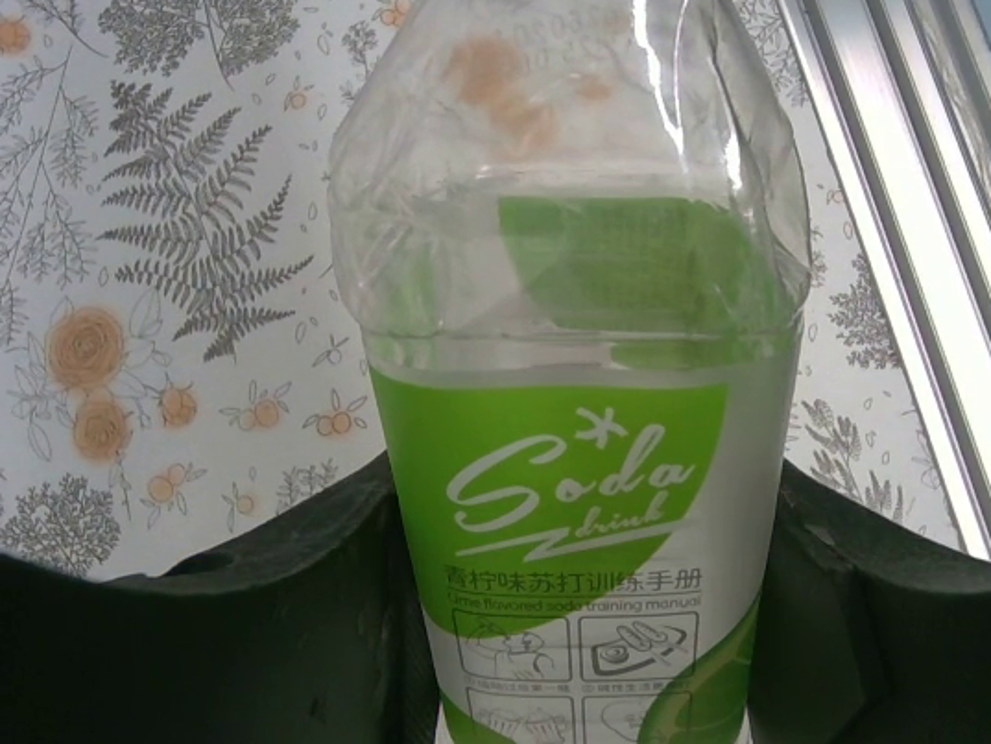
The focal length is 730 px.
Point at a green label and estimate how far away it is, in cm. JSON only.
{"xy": [523, 480], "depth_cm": 8.1}
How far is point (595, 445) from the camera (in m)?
0.078
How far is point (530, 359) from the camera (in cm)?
7.5
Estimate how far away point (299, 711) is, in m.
0.069
